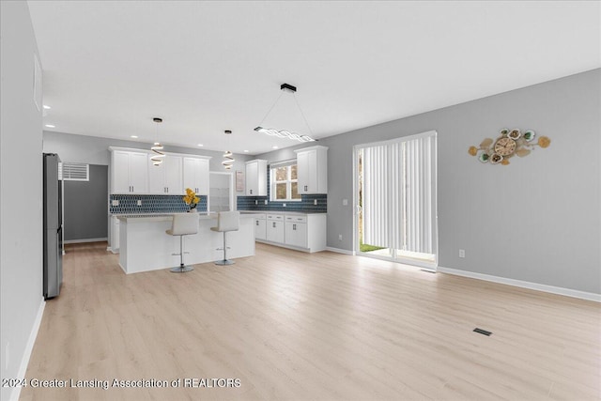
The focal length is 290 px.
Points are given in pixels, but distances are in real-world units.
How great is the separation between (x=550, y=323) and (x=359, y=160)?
13.6ft

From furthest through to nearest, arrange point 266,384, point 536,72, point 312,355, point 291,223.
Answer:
point 291,223 → point 536,72 → point 312,355 → point 266,384

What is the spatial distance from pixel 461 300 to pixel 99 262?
19.9 ft

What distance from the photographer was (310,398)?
1718 mm

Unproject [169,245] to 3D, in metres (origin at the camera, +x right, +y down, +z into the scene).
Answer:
(-2.27, 0.78, 5.04)

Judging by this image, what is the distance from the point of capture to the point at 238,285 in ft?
13.4

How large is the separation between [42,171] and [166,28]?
2.21 meters

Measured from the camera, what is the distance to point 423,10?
7.78ft

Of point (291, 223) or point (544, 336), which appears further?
point (291, 223)

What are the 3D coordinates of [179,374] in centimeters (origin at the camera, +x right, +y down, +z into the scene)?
(-82, 118, 197)

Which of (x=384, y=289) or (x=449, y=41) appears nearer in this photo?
(x=449, y=41)

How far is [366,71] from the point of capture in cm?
346

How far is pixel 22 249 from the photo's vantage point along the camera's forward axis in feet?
6.83

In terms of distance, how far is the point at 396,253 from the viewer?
5.57m

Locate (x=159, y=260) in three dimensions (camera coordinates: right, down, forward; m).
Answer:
(-2.40, 1.02, 4.93)

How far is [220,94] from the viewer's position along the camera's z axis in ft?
13.7

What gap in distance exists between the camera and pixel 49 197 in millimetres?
3338

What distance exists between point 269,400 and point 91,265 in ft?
16.5

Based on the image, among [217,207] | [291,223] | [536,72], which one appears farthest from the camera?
[217,207]

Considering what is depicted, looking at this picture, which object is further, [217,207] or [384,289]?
[217,207]

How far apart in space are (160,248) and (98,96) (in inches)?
98.5

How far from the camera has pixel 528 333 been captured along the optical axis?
257 cm

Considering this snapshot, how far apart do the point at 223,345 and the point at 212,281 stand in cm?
199
